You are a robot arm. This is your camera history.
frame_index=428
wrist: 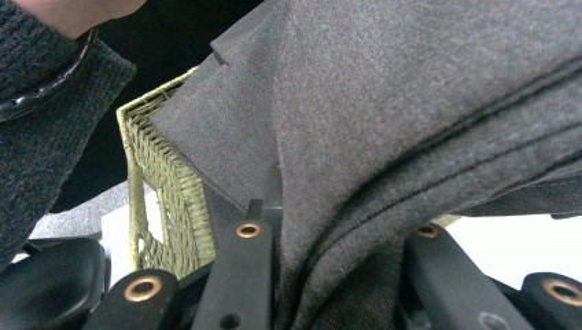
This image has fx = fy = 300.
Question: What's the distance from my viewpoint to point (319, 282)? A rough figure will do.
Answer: Approximately 6cm.

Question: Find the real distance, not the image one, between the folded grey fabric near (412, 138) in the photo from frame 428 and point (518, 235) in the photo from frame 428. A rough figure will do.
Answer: Approximately 28cm.

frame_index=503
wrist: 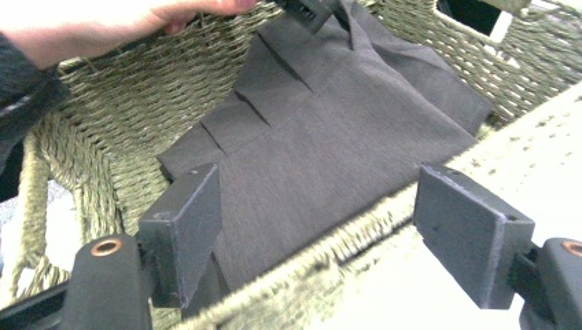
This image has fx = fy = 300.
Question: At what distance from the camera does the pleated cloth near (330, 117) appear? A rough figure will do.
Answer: Approximately 25cm.

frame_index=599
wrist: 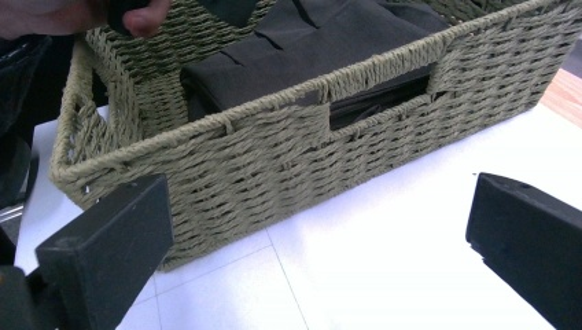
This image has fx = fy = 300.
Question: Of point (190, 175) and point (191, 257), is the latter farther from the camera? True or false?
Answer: True.

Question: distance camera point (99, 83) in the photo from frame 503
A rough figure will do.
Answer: Approximately 28cm.

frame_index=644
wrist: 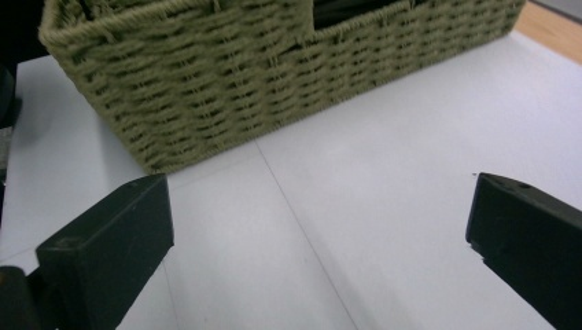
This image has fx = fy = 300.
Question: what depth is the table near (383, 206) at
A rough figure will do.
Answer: Approximately 21cm.

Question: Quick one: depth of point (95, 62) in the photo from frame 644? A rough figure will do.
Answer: Approximately 16cm.

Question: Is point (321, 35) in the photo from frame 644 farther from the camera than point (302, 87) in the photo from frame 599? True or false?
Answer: True.

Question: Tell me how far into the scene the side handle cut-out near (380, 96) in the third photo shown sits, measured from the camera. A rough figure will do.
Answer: Approximately 23cm.

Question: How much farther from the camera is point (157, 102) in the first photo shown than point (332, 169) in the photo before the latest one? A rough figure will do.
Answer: 13cm.

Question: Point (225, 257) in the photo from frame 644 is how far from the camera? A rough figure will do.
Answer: Approximately 19cm.

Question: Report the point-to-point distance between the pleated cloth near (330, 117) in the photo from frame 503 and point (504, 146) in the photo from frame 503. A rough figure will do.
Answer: Approximately 13cm.

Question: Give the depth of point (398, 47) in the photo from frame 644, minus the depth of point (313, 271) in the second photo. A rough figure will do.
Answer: 12cm.

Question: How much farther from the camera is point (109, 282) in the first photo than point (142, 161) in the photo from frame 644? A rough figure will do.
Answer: 13cm.

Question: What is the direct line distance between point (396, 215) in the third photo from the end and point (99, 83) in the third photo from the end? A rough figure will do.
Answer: Approximately 28cm.

